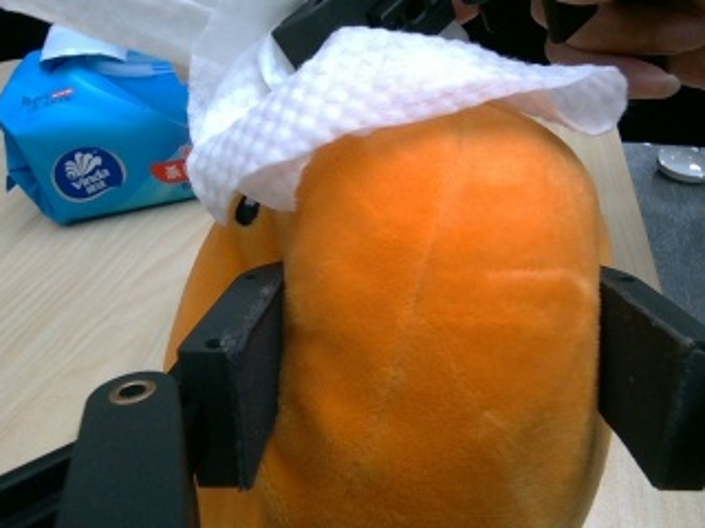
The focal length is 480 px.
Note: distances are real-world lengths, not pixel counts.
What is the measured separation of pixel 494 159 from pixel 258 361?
5.1cm

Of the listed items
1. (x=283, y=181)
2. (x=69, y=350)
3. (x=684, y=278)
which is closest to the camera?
(x=283, y=181)

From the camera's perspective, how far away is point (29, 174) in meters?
0.270

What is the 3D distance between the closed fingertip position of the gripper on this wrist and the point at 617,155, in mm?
261

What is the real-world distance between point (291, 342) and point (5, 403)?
0.180m

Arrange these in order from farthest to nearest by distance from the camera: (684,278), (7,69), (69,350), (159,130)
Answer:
1. (684,278)
2. (7,69)
3. (159,130)
4. (69,350)

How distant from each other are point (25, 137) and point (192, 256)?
0.101 metres

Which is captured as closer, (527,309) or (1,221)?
(527,309)

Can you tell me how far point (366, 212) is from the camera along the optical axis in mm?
79

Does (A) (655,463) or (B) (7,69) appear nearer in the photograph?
(A) (655,463)

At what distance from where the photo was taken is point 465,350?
0.073 m

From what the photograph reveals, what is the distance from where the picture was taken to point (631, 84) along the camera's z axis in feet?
0.506

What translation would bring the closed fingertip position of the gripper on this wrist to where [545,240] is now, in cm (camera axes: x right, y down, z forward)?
(1.3, -1.1, -3.6)

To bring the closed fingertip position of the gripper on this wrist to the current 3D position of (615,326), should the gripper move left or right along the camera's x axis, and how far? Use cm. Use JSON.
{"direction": "right", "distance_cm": 2.7}

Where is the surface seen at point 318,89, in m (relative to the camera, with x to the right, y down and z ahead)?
(-0.007, -0.035, 0.095)

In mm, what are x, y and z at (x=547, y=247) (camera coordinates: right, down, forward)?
(32, -3, 76)

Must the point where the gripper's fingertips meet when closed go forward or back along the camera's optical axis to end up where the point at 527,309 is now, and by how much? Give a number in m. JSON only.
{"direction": "back", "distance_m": 0.038}

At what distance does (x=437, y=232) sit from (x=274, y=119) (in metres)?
0.043

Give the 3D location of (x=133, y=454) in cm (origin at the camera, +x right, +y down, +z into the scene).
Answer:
(-2.3, 2.0, 5.2)

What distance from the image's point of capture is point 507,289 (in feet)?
0.243

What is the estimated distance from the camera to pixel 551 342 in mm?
74

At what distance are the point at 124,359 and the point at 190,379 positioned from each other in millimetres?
167

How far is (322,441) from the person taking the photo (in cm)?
7.8

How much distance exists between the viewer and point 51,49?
274mm

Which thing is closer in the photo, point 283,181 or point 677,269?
point 283,181

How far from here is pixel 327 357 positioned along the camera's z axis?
0.259 ft
